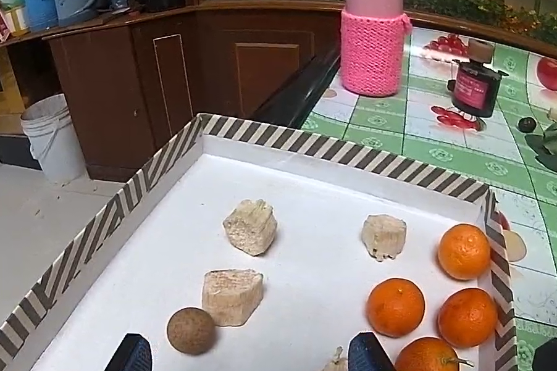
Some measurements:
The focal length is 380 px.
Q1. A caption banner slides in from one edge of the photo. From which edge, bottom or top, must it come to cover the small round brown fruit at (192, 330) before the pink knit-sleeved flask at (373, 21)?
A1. bottom

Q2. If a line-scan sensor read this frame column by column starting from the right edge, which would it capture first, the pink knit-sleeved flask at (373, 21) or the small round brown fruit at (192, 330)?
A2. the pink knit-sleeved flask

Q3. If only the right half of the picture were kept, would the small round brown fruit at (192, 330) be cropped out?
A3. yes

